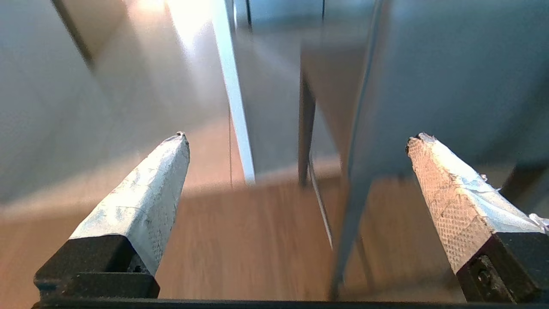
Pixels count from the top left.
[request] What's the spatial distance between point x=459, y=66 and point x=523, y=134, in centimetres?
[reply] 17.9 centimetres.
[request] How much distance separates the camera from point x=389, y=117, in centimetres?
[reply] 33.0 centimetres.
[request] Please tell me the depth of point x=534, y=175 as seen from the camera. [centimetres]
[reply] 45.8 centimetres.
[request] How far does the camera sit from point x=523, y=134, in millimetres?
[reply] 374 millimetres.
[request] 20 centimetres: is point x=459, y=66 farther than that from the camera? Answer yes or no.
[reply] Yes.
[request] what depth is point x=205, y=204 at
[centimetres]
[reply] 105.2 centimetres.
